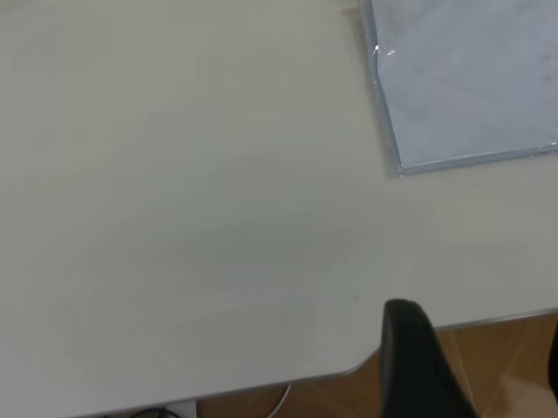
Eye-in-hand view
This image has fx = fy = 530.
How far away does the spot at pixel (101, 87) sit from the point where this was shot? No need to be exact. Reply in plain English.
It's roughly 58 cm from the lens.

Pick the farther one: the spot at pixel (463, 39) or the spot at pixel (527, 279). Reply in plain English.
The spot at pixel (463, 39) is further.

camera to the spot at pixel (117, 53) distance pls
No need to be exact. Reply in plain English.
Somewhere near 60 cm.

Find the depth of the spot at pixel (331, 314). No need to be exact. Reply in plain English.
About 47 cm.

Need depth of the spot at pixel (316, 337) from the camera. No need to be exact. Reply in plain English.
It's roughly 46 cm from the lens.

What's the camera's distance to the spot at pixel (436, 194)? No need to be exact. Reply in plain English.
I'd say 52 cm.

